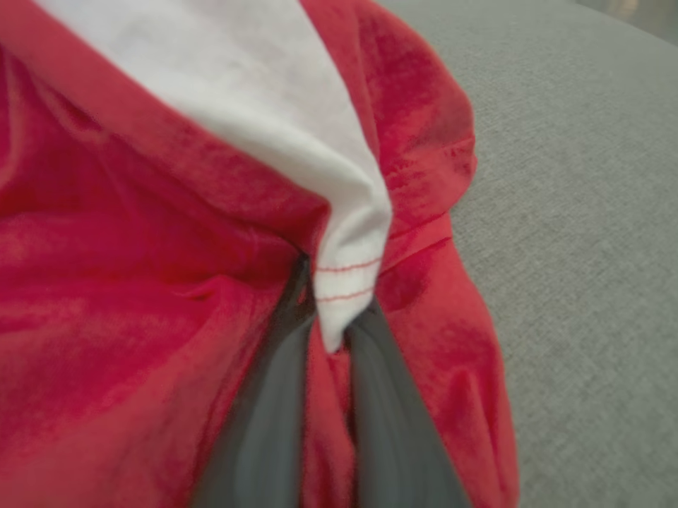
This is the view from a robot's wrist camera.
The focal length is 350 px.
deeper of point (595, 423) and point (539, 262)	point (539, 262)
point (502, 70) range from camera	0.22 metres
distance from point (595, 423) to point (539, 262)	0.05 metres
Distance (point (502, 70), point (612, 94))	0.08 metres
point (568, 55) distance from viewpoint	0.26 metres
